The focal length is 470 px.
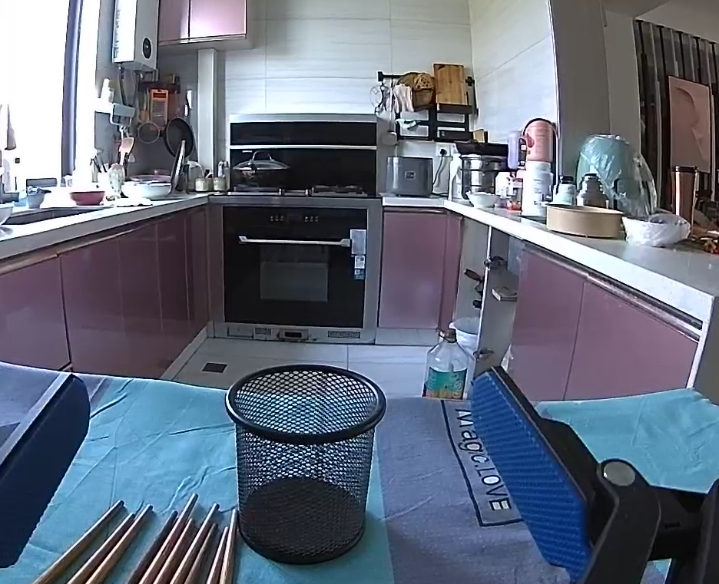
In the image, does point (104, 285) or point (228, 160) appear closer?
point (104, 285)

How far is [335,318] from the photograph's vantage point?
254.0 cm

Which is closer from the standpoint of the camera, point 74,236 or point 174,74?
point 74,236

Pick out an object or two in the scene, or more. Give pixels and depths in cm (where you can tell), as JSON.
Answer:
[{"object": "black mesh cup", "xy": [304, 463]}, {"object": "oven", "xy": [299, 264], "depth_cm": 245.0}, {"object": "bottle", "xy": [445, 367], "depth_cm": 182.2}]

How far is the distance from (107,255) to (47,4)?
4.941 feet

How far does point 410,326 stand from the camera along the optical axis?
2560 mm

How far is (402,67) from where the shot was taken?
2.709 meters

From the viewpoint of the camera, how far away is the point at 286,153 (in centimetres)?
270.3

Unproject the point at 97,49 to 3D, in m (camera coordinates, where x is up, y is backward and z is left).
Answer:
(1.278, -1.966, 1.347)

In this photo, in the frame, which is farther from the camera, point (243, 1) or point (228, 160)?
point (228, 160)

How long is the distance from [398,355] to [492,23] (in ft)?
6.155

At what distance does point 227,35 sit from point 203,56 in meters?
0.301

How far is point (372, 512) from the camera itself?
0.290 m

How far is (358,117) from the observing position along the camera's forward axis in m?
2.695

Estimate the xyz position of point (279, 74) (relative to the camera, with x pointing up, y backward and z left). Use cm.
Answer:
(136.1, -270.8, 47.4)

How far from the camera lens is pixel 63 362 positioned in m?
1.031

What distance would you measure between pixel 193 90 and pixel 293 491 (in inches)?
117.39

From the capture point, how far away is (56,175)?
2009mm
